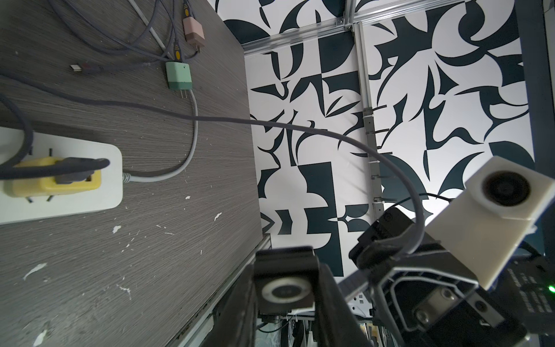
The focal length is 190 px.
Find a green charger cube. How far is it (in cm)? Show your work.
Location: (178, 71)
Endpoints: (167, 77), (190, 74)
Apparent span = √((190 − 167)² + (77 − 74)²) = 23 px
Real span ≈ 4.2 cm
Depth = focal length × real span / apparent span = 190 × 4.2 / 23 = 34.7 cm
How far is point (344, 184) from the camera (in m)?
0.755
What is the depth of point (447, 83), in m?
0.668
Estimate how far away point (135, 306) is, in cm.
27.1
